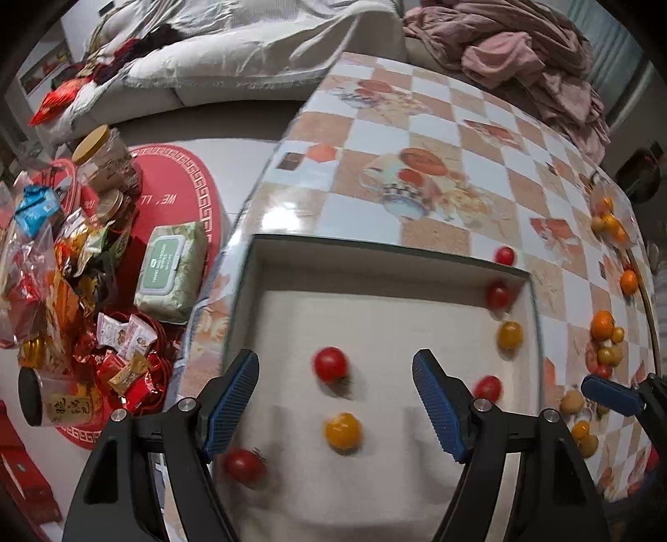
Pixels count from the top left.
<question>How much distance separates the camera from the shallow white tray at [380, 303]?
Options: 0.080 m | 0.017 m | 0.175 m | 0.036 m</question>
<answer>0.175 m</answer>
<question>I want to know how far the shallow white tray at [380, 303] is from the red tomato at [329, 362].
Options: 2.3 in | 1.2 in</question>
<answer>2.3 in</answer>
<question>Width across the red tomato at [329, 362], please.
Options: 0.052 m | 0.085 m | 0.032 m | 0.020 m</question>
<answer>0.020 m</answer>
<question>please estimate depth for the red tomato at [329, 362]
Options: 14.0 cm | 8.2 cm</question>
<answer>14.0 cm</answer>
